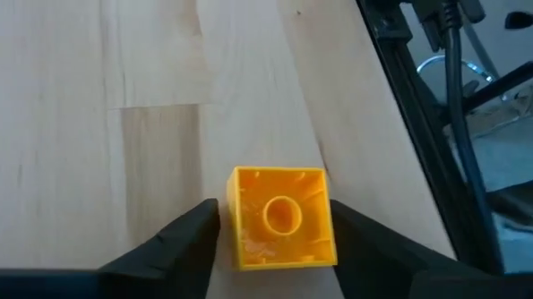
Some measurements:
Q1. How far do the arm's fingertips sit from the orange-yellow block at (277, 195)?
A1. 13 mm

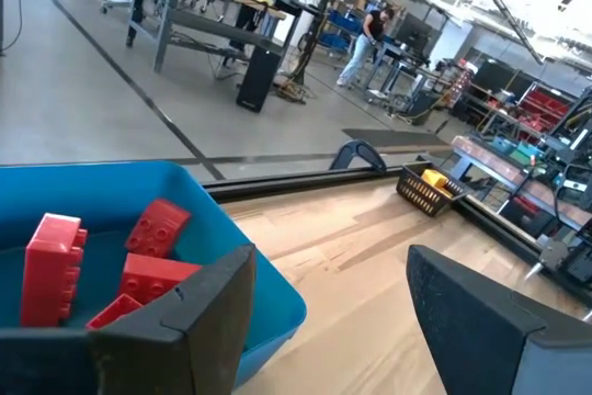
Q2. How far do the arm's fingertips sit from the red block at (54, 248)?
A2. 162 mm

